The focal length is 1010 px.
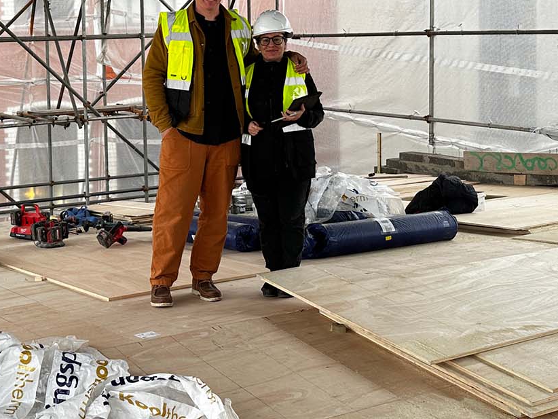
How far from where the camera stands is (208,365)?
5.58m

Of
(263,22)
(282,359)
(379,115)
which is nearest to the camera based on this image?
(282,359)

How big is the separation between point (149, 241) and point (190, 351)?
3.57 m

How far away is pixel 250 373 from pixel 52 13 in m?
12.0

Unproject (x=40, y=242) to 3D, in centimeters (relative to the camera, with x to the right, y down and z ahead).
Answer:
(-216, 31, 906)

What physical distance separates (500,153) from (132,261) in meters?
6.89

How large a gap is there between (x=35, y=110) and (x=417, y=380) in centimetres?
855

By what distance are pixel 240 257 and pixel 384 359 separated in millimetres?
2889

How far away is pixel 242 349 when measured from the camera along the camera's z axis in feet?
19.2

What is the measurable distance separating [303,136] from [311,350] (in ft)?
5.22

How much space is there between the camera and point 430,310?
5.94m

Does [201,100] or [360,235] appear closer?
[201,100]

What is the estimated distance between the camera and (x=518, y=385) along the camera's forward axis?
5030mm

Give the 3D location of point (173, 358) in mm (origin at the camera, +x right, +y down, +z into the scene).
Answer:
(-591, 820, 5689)

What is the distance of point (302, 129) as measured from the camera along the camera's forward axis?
680 cm

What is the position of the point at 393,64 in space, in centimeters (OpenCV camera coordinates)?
(190, -245, 1718)

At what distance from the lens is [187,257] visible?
8465mm

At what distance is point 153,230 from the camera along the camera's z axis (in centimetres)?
672

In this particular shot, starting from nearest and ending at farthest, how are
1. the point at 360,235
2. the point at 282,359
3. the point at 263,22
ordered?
the point at 282,359
the point at 263,22
the point at 360,235

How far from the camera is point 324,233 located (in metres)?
7.91

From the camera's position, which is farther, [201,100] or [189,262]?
[189,262]

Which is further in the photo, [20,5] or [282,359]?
[20,5]

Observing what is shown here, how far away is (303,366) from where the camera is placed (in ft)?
18.3
